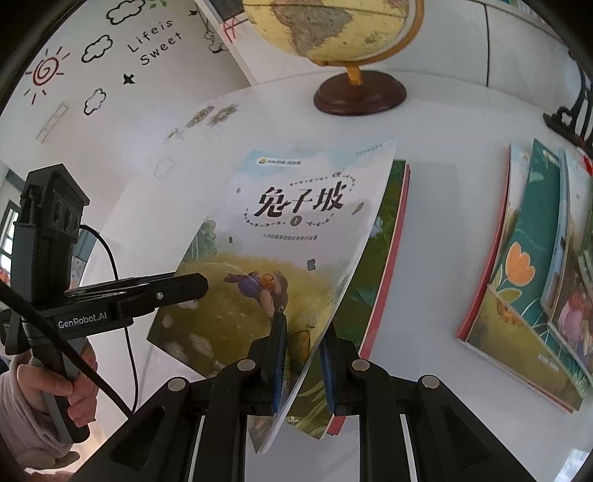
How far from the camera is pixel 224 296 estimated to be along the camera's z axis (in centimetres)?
16.6

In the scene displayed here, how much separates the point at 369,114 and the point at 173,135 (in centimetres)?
49.3

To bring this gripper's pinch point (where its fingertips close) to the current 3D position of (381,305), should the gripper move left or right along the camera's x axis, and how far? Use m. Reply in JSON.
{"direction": "right", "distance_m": 0.053}

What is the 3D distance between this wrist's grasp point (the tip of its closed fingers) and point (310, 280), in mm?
29

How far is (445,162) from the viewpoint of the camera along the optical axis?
0.173 meters

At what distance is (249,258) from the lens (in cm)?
17.5

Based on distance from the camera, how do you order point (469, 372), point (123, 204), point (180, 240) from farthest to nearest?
point (123, 204) → point (180, 240) → point (469, 372)

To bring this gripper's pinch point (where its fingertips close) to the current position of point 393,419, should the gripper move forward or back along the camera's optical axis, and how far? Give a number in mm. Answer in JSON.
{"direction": "back", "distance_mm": 81}

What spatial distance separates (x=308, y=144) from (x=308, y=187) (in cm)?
9.5

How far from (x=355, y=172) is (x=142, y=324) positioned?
0.283 m

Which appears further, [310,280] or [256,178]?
[256,178]

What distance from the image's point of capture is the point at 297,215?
17.7 cm

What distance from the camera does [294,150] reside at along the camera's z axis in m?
0.245

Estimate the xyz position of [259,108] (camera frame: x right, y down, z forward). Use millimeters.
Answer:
(-71, -271, 334)

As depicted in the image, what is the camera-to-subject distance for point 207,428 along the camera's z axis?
4.6cm

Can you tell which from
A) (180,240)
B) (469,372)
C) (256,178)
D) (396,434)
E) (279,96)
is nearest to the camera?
(396,434)

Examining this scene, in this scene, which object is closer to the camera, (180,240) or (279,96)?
(180,240)

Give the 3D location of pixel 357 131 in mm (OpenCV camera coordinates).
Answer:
(66, -150, 226)

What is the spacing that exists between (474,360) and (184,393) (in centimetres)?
16.5

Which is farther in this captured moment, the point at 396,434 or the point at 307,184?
the point at 307,184

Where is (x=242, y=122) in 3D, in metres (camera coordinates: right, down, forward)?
(-0.098, -0.237, 0.329)

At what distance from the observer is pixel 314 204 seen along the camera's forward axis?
0.575 ft

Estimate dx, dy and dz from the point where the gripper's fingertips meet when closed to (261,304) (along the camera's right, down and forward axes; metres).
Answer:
(-0.027, -0.008, 0.025)

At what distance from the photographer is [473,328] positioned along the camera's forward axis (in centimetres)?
11.1

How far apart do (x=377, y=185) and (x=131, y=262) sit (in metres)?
0.347

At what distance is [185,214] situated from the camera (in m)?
0.271

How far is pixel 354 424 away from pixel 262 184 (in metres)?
0.215
